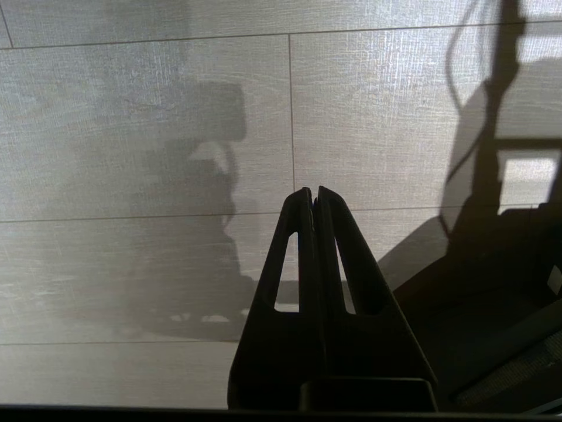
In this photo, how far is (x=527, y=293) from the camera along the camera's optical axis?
0.475 meters

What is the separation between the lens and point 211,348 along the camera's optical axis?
557mm

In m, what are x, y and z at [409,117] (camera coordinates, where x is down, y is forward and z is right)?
(-0.102, 0.417, 0.140)

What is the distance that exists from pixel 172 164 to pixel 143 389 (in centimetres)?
38.0

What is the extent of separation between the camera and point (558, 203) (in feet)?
1.485

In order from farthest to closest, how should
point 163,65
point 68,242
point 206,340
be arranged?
1. point 206,340
2. point 68,242
3. point 163,65

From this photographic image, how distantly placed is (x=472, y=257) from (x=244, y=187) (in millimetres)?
301

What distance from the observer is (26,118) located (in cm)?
42.8

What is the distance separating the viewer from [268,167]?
44.3cm

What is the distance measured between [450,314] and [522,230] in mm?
136

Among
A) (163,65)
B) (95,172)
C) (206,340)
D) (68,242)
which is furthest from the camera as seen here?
(206,340)

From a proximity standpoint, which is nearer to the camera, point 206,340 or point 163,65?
point 163,65

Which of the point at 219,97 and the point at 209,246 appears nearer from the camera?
the point at 219,97

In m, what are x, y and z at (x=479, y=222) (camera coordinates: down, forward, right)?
(0.014, 0.464, 0.243)

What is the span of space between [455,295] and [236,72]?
15.47 inches

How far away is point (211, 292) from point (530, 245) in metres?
0.414

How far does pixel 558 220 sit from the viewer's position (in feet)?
1.515

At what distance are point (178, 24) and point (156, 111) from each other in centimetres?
9.2

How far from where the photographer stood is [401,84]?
404 mm

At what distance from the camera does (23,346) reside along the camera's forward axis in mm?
566

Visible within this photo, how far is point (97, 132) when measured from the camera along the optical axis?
43.2 cm

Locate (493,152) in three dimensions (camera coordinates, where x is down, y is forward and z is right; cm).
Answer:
(-6.7, 43.0, 24.0)

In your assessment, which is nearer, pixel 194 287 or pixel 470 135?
pixel 470 135
